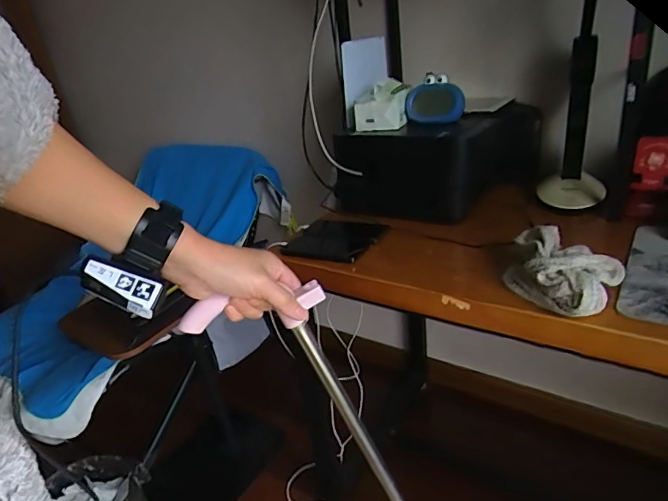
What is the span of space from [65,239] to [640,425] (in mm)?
1766

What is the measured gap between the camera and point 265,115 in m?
1.614

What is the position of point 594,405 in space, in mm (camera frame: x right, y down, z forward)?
(704, 419, 1240)

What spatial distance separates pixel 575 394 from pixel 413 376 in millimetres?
497

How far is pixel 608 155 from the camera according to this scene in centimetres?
103.2

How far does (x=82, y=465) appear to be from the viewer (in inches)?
42.63

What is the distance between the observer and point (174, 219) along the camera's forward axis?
417 millimetres

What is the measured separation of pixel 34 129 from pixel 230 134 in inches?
63.51

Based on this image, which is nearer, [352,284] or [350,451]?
[352,284]

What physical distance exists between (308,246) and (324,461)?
70.1 centimetres

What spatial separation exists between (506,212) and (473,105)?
24.5 cm

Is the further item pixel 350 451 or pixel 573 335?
pixel 350 451

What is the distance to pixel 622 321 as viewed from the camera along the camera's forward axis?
1.879 ft

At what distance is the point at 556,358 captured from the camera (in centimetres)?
123.3

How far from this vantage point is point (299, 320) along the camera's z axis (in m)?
0.466

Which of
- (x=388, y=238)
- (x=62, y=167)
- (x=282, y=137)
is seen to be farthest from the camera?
(x=282, y=137)

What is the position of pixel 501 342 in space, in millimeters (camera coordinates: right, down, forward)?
(476, 262, 1300)

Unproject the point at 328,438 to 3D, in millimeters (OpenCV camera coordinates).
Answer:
(-16, 531, 1293)

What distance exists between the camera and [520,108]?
1004mm

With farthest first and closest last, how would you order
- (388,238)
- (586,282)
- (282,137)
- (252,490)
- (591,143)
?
(282,137) → (252,490) → (591,143) → (388,238) → (586,282)

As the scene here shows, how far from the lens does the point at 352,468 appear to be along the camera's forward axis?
1230 mm

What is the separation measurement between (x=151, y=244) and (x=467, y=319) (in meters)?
0.459

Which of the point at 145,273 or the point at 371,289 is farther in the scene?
the point at 371,289
